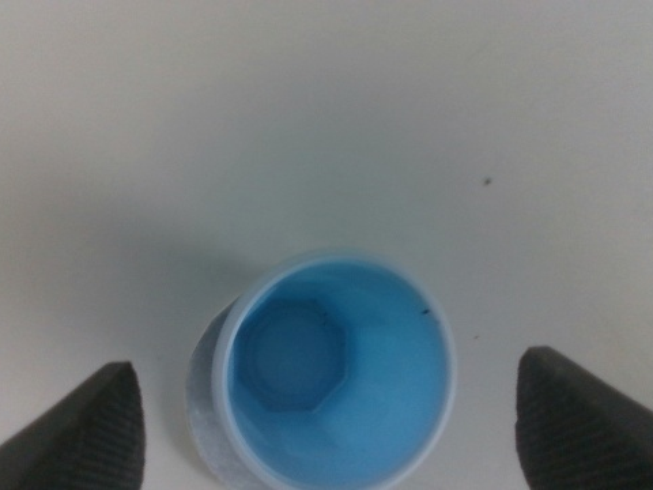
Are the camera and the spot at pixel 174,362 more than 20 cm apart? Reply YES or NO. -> YES
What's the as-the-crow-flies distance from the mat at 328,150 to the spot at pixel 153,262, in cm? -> about 8.9 cm
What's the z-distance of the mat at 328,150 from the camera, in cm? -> about 27.0 cm
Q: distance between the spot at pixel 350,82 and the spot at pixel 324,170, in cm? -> about 4.2 cm
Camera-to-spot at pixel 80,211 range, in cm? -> about 24.5 cm
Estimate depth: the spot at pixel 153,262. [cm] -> about 24.9 cm
